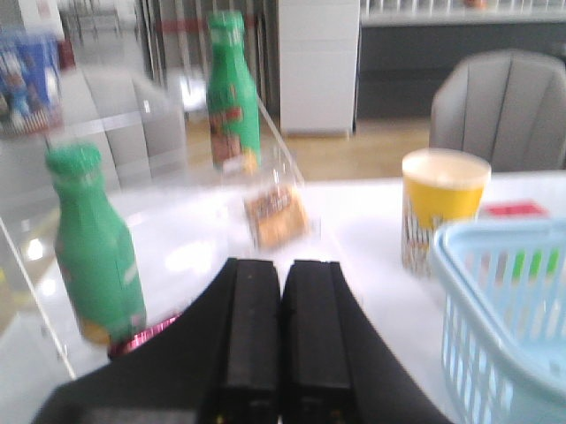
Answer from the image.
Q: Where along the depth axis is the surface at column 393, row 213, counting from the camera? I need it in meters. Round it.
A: It's roughly 0.86m from the lens.
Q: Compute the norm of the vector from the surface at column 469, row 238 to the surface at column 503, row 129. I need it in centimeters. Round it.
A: About 137cm apart.
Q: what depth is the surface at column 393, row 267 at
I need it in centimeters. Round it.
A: I'd estimate 71cm.
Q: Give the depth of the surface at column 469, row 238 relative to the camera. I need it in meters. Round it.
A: 0.46m, roughly.
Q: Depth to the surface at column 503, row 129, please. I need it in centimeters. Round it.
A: 164cm.
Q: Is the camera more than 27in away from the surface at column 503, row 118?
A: Yes
